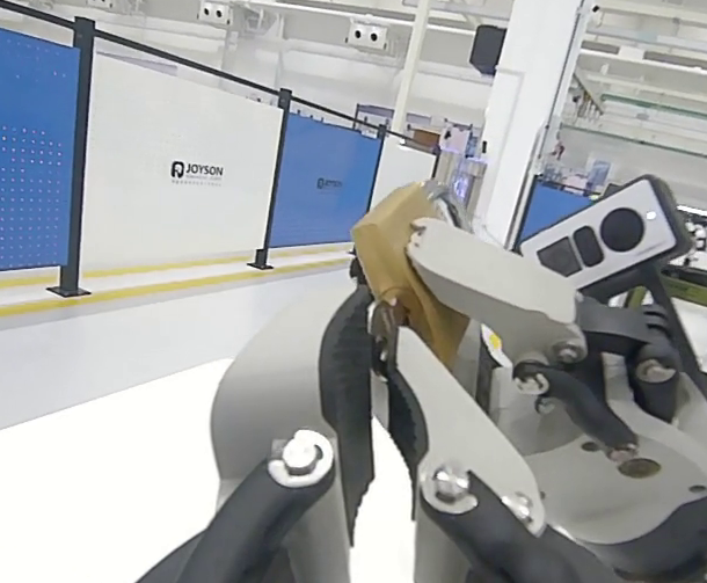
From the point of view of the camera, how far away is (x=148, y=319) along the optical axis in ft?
8.286

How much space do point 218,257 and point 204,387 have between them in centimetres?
291.2

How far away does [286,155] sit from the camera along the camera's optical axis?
378.1 cm

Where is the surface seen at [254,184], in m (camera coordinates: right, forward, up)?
(-0.618, 3.599, 0.663)

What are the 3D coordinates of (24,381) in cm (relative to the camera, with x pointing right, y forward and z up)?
(-105.2, 181.2, -29.0)

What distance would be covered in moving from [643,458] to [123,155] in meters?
2.889

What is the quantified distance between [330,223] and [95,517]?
13.547 feet

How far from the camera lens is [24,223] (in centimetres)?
238.7

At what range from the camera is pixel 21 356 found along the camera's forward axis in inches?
77.05

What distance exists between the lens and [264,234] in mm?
3857

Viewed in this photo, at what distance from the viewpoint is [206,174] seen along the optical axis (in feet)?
10.581

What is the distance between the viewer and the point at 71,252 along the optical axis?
2.612 meters

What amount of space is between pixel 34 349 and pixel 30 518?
1.820 m

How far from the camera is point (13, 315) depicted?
2.213m

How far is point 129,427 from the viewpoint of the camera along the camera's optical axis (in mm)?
582

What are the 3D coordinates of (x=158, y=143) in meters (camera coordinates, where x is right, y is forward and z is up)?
(-0.965, 2.880, 0.731)
